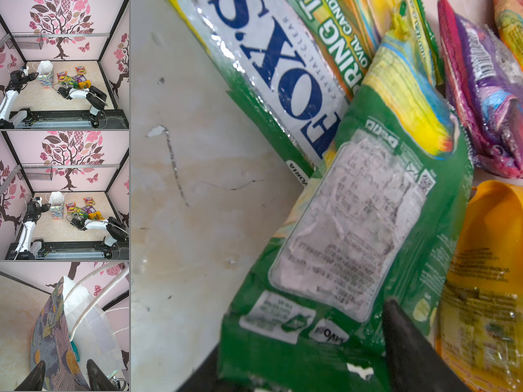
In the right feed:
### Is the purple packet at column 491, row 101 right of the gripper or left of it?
right

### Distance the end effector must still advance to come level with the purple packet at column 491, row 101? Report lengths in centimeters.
8.8

